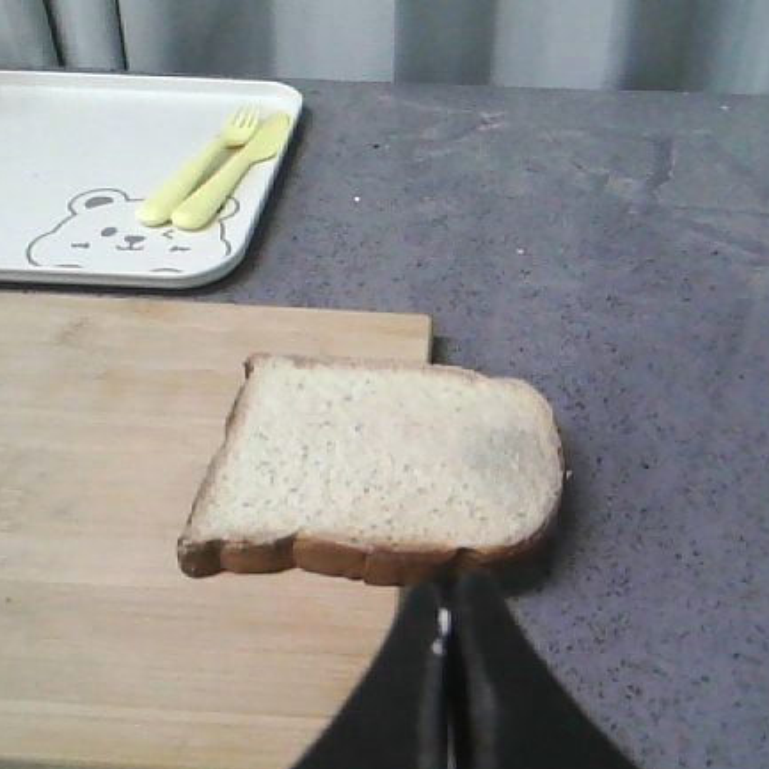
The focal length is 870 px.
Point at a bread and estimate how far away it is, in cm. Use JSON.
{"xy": [379, 471], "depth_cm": 33.7}
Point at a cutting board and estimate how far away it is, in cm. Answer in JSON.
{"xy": [50, 425], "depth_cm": 37.7}
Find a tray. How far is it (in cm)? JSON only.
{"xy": [11, 185], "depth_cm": 55.9}
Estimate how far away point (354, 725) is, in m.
0.079
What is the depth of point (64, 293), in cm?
47.5
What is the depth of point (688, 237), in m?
0.538
